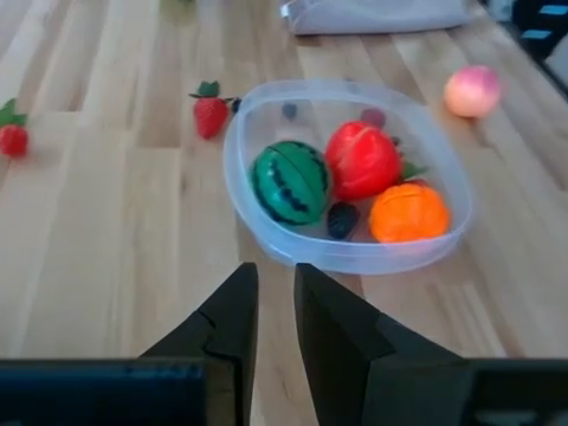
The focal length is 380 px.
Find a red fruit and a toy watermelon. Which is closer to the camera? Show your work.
Red fruit: pixel (12, 136), depth ≈ 29.6 cm
Toy watermelon: pixel (290, 181), depth ≈ 24.2 cm
Comparison: 24.2 < 29.6
Closer to the camera: toy watermelon
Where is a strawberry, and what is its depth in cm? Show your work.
Location: (210, 110)
Endpoints: (205, 82), (215, 135)
Span in pixels = sqrt((215 - 205)^2 + (135 - 82)^2) = 54 px
Actual span ≈ 4.9 cm
Depth = focal length * actual span / span in pixels = 380 * 4.9 / 54 = 34.5 cm
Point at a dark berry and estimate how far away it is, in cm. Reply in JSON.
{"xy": [343, 214], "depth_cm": 27.2}
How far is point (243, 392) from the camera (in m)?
0.066
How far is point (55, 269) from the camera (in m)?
0.255
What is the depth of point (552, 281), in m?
0.297
